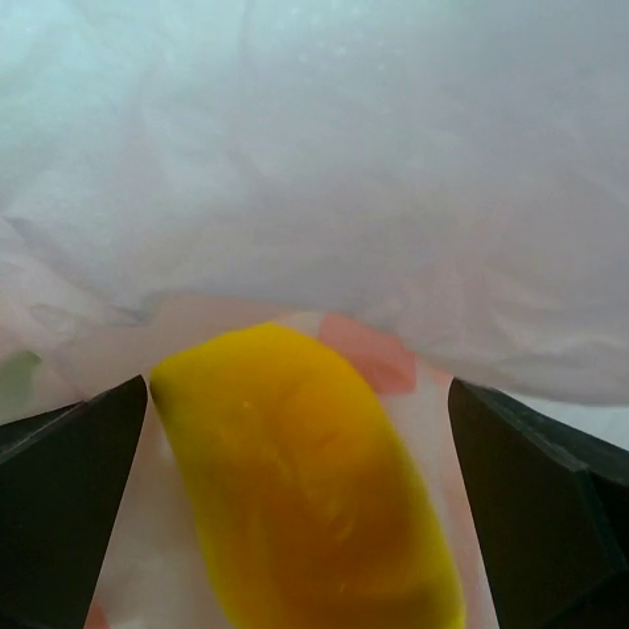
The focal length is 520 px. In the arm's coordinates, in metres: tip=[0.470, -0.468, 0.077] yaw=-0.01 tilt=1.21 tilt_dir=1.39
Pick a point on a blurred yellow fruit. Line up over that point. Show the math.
Blurred yellow fruit: pixel (301, 489)
Going straight down, the gripper lands at: (296, 377)
Offset right in the picture ~ -0.004 m
Offset up in the picture ~ -0.030 m
Picture right, in the arm's axes = (cos(yaw), sin(yaw)) = (cos(-0.01), sin(-0.01)) = (1.000, -0.010)
Picture up, in the arm's axes = (-sin(yaw), cos(yaw)) = (0.010, 1.000)
Move = offset right * picture right + offset up * picture up = -0.004 * (1.000, -0.010) + (-0.030) * (0.010, 1.000) = (-0.004, -0.030) m
Goal = tip + move = (0.470, -0.468) + (-0.004, -0.030) = (0.466, -0.498) m
Length of the move = sqrt((-0.004)**2 + (-0.030)**2) = 0.030 m
Lined up before the move (within 0.02 m)? 0.030 >= 0.02, so no
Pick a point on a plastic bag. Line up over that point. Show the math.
Plastic bag: pixel (321, 172)
Going straight down, the gripper lands at: (296, 377)
Offset right in the picture ~ 0.021 m
Offset up in the picture ~ 0.090 m
Picture right, in the arm's axes = (cos(yaw), sin(yaw)) = (cos(-0.01), sin(-0.01)) = (1.000, -0.010)
Picture up, in the arm's axes = (-sin(yaw), cos(yaw)) = (0.010, 1.000)
Move = offset right * picture right + offset up * picture up = 0.021 * (1.000, -0.010) + 0.090 * (0.010, 1.000) = (0.022, 0.090) m
Goal = tip + move = (0.470, -0.468) + (0.022, 0.090) = (0.492, -0.378) m
Length of the move = sqrt(0.022**2 + 0.090**2) = 0.093 m
Lined up before the move (within 0.02 m)? 0.093 >= 0.02, so no
